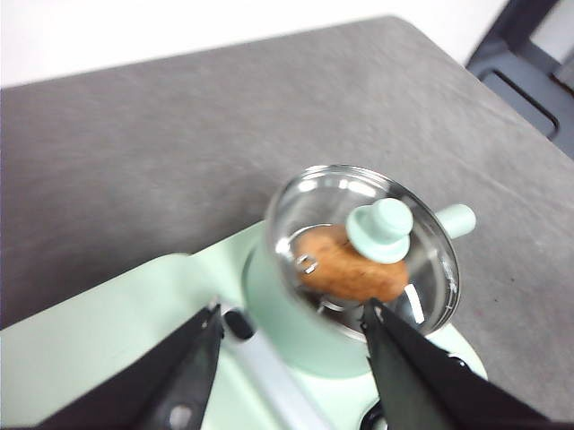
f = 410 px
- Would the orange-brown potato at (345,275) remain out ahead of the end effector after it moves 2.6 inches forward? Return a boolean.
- True
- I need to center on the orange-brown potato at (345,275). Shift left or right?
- Right.
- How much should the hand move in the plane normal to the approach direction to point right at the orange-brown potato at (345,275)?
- Right 1.5 inches, down 2.9 inches.
